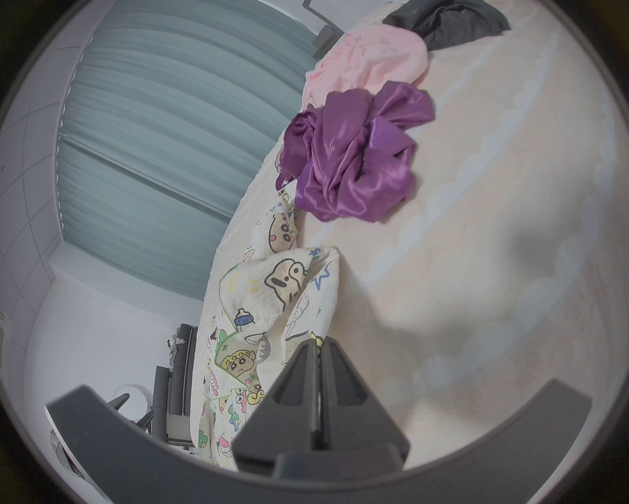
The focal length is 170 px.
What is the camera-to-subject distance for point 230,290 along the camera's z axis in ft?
0.47

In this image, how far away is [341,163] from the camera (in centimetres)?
11.2

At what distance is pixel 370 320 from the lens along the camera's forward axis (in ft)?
0.33

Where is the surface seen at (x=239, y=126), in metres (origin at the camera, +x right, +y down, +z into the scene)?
(-0.571, -0.973, 1.067)

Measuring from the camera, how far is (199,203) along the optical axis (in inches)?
54.36

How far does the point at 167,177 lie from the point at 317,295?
1.80 metres

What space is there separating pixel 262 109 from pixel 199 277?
204.4 centimetres

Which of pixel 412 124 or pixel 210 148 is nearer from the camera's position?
pixel 412 124

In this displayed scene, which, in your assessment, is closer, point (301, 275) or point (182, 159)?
point (301, 275)

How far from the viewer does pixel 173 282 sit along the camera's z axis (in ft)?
6.33

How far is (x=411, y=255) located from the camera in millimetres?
94

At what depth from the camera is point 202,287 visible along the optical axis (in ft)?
6.88

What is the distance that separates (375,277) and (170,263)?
2.44m

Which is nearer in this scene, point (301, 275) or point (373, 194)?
point (373, 194)

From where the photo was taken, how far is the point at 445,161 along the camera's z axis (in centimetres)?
9.3

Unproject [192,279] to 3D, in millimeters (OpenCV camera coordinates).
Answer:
(-1621, 357, 1961)

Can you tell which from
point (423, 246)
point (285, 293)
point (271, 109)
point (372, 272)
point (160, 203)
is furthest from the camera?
point (160, 203)

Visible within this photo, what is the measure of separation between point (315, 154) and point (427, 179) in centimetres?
10.9

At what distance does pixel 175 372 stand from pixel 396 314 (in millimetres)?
2571

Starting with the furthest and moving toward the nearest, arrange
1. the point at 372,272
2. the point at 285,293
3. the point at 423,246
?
1. the point at 285,293
2. the point at 372,272
3. the point at 423,246

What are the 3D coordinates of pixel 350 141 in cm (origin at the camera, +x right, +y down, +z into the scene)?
(3.0, -8.8, 11.9)

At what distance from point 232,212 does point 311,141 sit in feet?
5.24

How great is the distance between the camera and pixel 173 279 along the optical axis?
6.215ft
